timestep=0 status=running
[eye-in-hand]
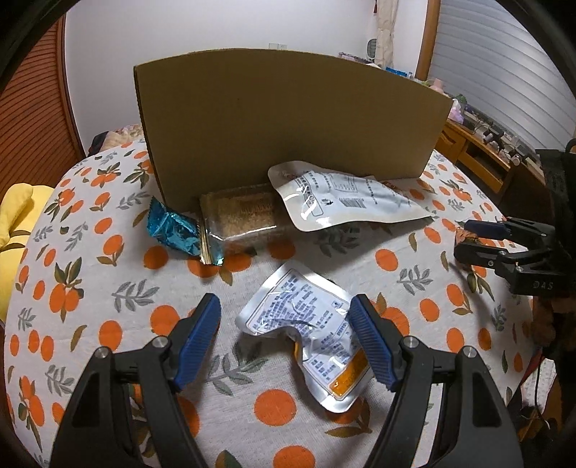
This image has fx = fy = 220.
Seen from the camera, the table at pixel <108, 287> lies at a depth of 11.6 cm.
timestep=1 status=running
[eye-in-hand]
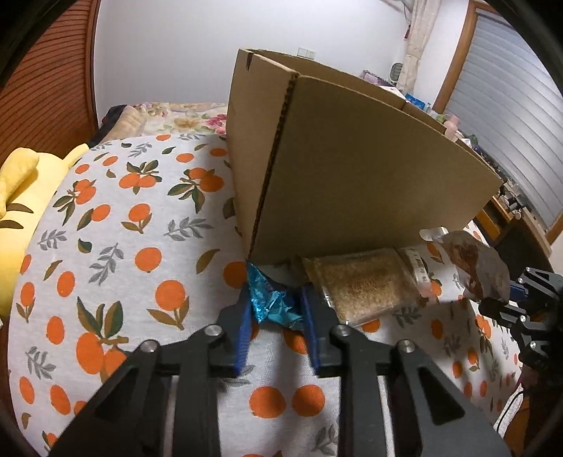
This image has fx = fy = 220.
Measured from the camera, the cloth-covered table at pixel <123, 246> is 13.1 cm away.
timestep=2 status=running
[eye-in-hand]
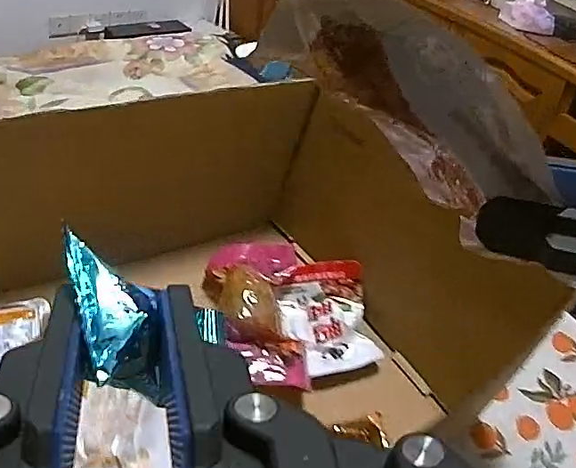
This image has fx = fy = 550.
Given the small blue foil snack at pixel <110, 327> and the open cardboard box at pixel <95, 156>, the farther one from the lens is the open cardboard box.
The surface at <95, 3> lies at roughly 190.1 cm from the camera.
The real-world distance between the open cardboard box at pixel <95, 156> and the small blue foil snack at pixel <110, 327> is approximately 22.2 cm.
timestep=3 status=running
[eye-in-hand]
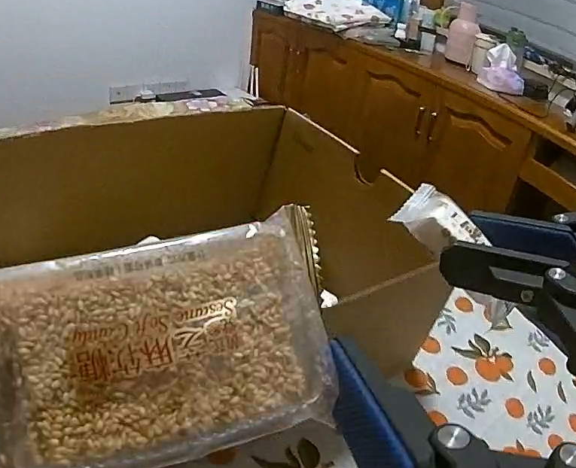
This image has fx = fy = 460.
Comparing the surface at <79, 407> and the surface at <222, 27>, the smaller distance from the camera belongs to the surface at <79, 407>.
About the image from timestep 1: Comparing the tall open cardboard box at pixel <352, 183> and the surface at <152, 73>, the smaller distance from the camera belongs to the tall open cardboard box at pixel <352, 183>.
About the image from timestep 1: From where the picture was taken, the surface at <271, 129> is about 8.2 cm away.
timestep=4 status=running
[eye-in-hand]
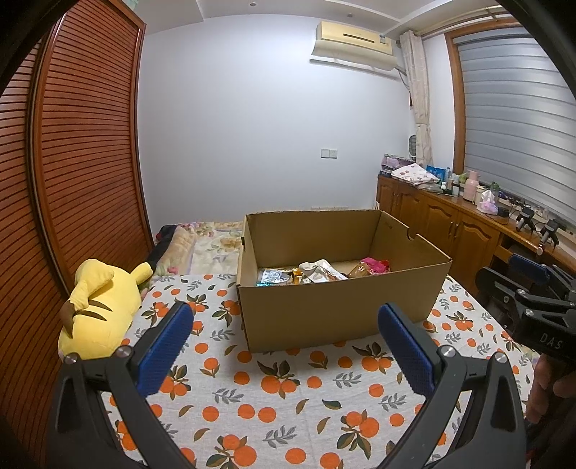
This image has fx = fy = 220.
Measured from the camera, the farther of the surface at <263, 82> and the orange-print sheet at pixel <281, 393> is the surface at <263, 82>.
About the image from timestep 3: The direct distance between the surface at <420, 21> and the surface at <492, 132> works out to 71.7 cm.
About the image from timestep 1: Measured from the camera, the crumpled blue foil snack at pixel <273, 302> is 11.1 cm away.
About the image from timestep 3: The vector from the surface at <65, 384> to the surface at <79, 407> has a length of 0.6 cm.
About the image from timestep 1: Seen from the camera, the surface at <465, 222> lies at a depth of 21.0 cm.
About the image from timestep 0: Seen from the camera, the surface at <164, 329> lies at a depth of 10.7 cm.
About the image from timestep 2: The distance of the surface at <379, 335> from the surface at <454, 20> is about 128.0 cm.
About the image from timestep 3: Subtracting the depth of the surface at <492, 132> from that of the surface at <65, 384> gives -124.5 cm.
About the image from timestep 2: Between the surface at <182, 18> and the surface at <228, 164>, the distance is 206.5 cm.
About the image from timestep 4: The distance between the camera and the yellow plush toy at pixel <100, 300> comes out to 42.0 cm.
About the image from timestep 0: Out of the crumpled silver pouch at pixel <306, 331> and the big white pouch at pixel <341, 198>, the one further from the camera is the big white pouch.
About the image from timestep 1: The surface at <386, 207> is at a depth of 12.7 cm.
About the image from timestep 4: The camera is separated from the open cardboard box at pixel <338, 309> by 25.5 cm.
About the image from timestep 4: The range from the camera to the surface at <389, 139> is 205.6 cm.
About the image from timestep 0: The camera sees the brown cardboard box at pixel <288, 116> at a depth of 13.6 cm.
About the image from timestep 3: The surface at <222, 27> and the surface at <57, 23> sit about 82.5 cm from each other.
